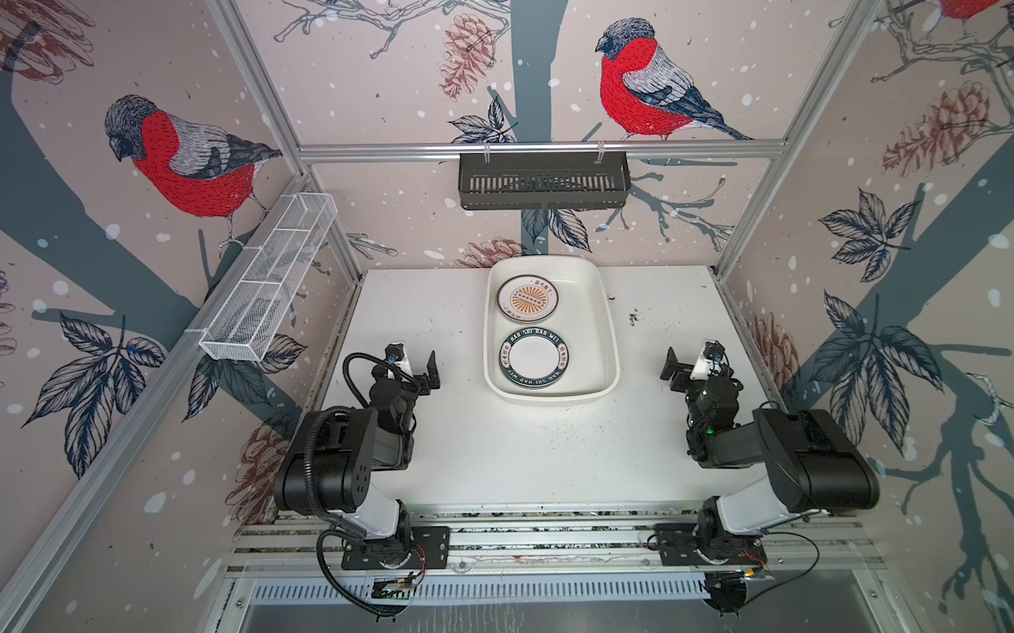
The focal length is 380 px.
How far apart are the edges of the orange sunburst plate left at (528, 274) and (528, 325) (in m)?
0.171
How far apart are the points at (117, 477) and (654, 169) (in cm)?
118.2
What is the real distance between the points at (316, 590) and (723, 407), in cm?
81.6
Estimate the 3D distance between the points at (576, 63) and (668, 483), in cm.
94.0
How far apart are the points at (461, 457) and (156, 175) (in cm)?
76.8
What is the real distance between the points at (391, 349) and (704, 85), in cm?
89.7
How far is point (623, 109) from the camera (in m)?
0.906
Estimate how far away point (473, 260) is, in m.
1.248
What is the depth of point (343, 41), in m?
0.791
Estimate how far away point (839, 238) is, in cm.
78.5
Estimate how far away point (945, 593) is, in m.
0.621
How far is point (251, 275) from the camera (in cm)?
75.4
